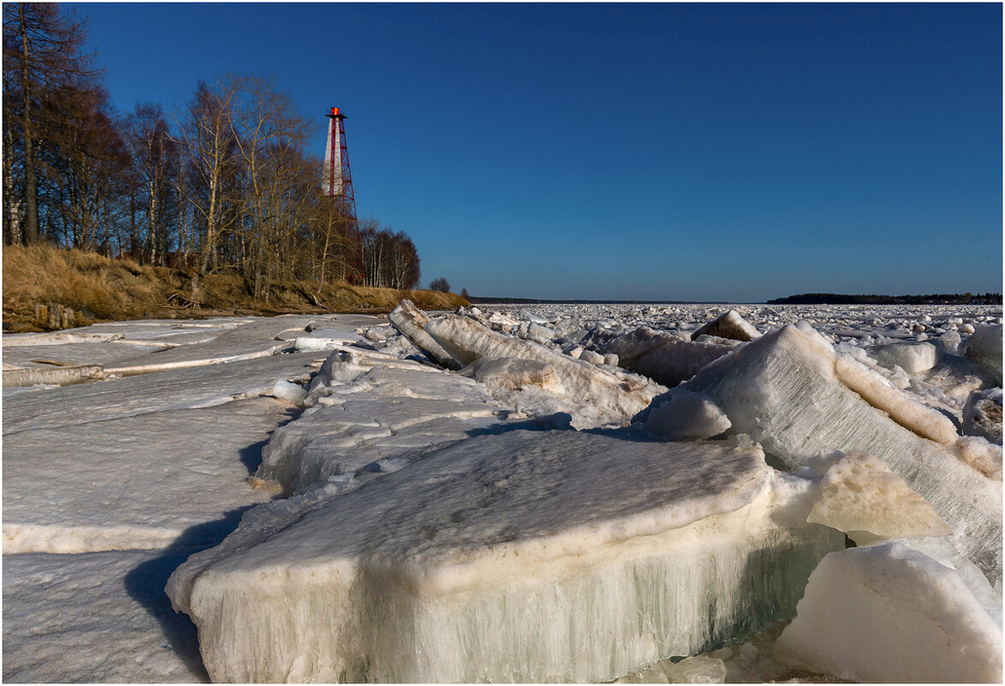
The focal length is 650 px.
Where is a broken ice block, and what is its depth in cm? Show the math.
Pixel: (503, 566)
Edge pixels: (177, 601), (835, 531)
Apparent size = √((835 − 177)² + (601 − 531)²) = 662 px
Actual size ≈ 190.0 cm
Distance = focal length × actual size ÷ apparent size = 650 × 190.0 ÷ 662 = 186.6 cm
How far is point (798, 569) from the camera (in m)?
2.098
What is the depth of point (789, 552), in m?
2.090
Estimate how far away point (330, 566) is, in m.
1.810
